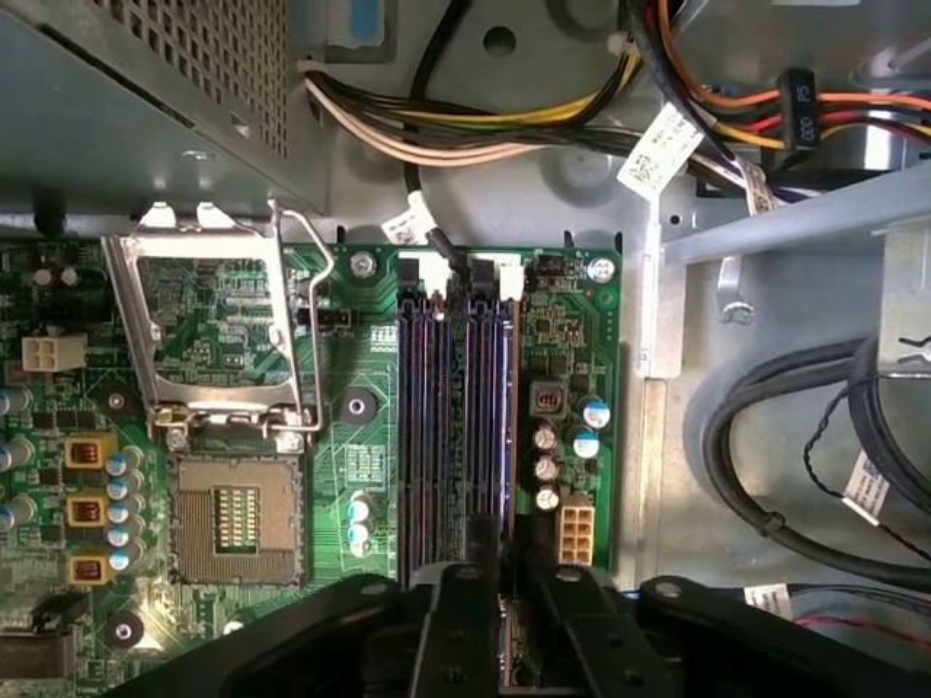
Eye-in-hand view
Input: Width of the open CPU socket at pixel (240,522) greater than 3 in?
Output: nope
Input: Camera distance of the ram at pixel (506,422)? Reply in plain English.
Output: The camera is 6 in from the ram at pixel (506,422).
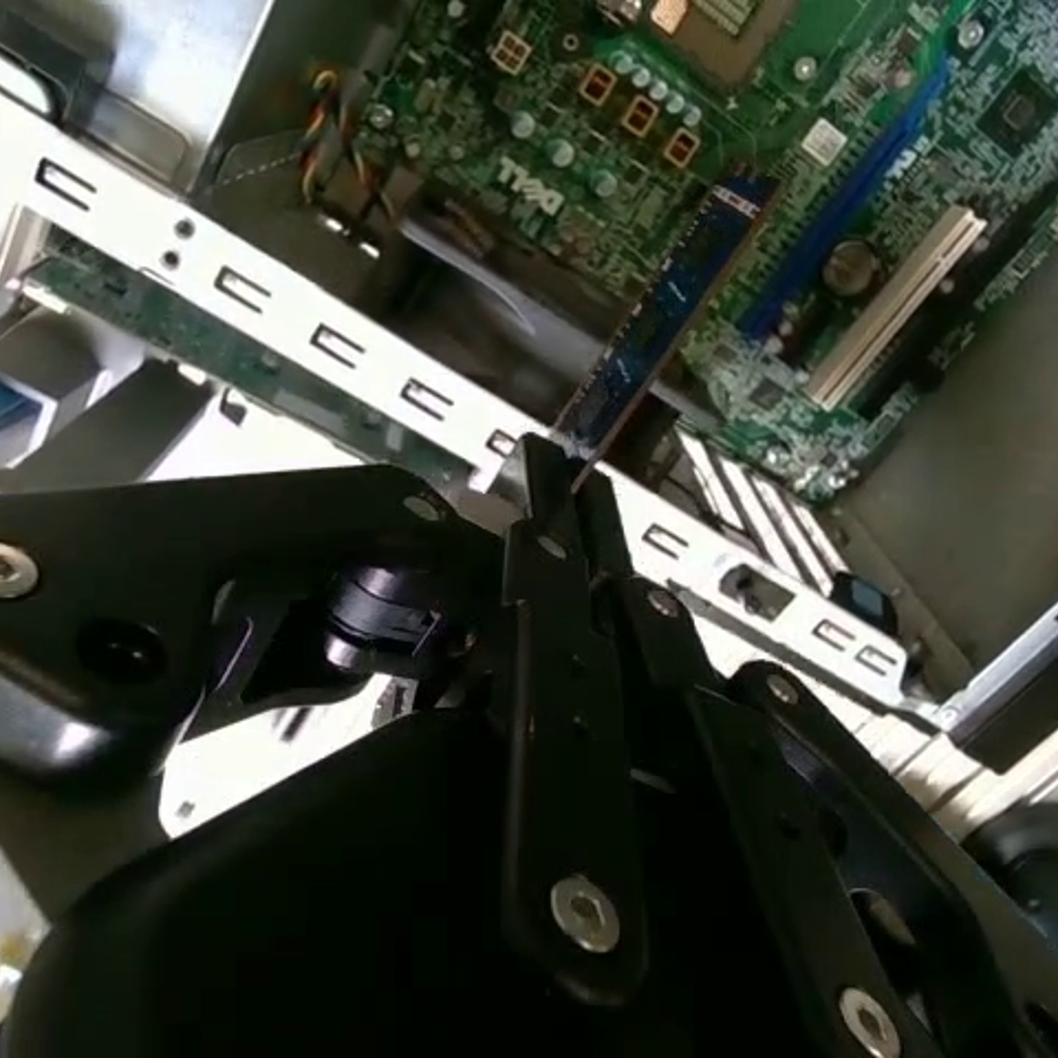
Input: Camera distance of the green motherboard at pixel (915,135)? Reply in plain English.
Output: The camera is 12 in from the green motherboard at pixel (915,135).
